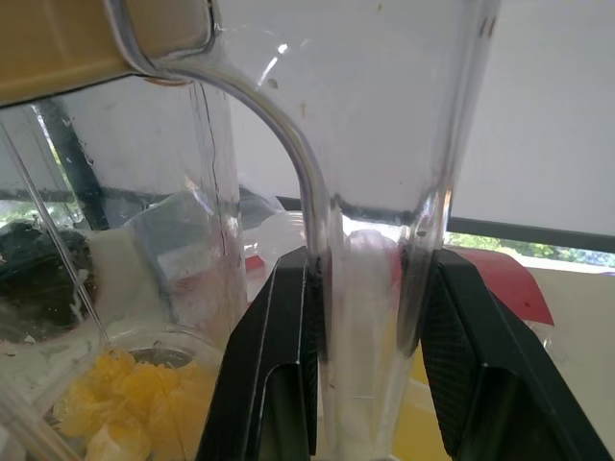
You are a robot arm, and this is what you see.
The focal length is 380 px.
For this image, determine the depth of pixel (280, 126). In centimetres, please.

7.0

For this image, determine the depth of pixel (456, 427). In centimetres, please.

6.6

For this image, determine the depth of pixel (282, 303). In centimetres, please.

6.8

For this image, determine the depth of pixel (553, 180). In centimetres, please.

60.8

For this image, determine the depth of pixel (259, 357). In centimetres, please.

6.1

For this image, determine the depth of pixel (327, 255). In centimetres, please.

7.8

